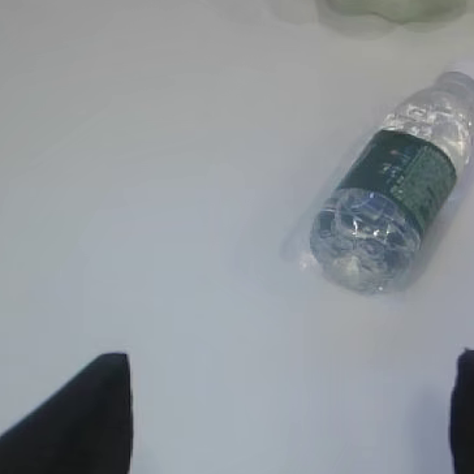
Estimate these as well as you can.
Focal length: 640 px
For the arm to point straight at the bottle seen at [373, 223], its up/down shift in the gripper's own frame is 2.0 inches down.
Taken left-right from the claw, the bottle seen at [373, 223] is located 1.9 inches to the right.
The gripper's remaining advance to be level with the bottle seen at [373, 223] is 8.9 inches.
